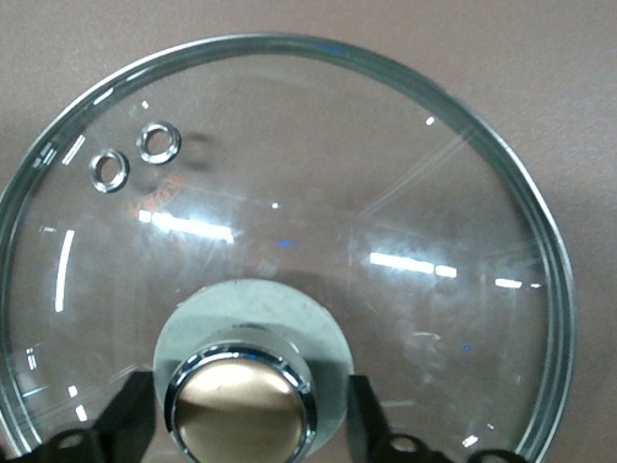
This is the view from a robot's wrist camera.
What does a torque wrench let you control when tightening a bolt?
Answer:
How much torque is applied
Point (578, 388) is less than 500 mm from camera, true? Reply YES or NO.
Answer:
YES
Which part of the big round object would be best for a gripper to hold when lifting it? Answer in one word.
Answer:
Knob
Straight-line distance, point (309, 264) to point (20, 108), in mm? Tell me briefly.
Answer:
Around 133 mm, point to point.
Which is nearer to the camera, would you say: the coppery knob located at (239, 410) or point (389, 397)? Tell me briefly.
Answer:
That's the coppery knob located at (239, 410).
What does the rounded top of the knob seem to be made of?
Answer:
It seems to be made of gold-toned metal.
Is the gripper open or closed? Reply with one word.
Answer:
Open
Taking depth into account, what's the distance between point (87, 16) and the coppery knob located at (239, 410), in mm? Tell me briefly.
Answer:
The distance is about 157 mm.
